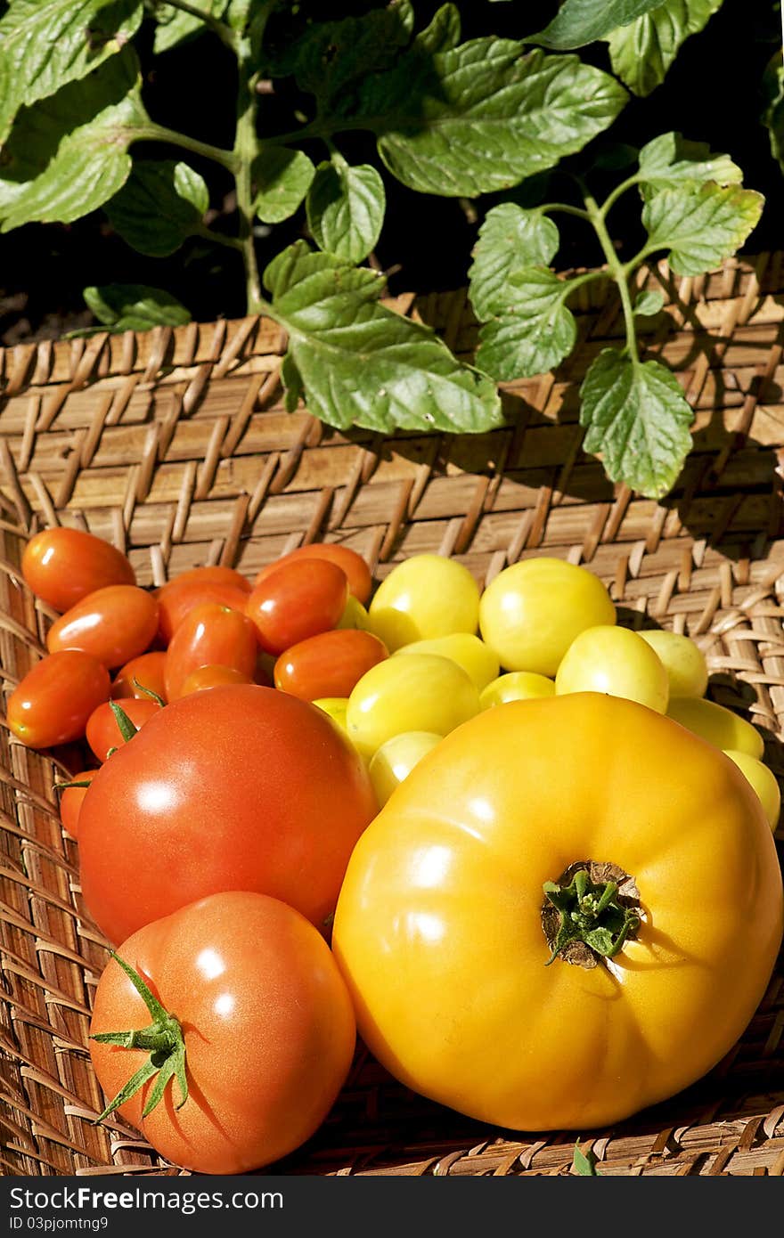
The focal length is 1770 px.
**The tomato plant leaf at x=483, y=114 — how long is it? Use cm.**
I'd guess 8.6cm.

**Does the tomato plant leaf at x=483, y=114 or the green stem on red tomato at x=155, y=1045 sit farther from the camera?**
Probably the tomato plant leaf.

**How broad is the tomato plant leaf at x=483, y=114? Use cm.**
Looks like 4.5cm.

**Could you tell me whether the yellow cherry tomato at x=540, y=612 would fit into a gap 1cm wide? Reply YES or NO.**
NO.

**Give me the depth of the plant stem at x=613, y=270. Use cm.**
The camera is 52.2cm from the plant stem at x=613, y=270.

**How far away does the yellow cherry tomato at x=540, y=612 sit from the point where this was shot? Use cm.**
I'd estimate 48.2cm.

